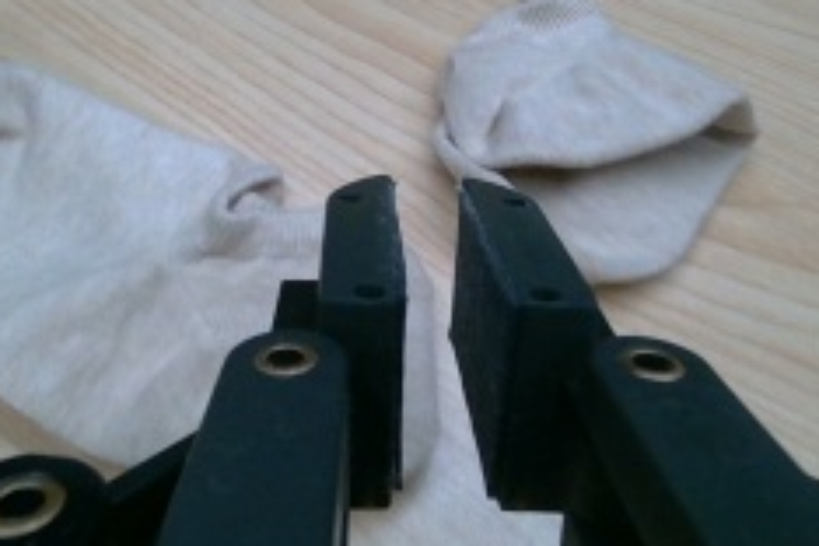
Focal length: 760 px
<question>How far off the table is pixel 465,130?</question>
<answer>Relative to the table, the height of pixel 465,130 is 15 millimetres.</answer>
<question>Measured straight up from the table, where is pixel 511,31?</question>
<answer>Measured up from the table, pixel 511,31 is at 18 millimetres.</answer>
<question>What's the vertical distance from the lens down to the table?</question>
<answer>The camera is 146 millimetres above the table.</answer>
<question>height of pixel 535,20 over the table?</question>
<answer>Measured up from the table, pixel 535,20 is at 20 millimetres.</answer>
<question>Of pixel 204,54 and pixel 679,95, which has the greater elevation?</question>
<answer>Of pixel 204,54 and pixel 679,95, pixel 679,95 is higher.</answer>
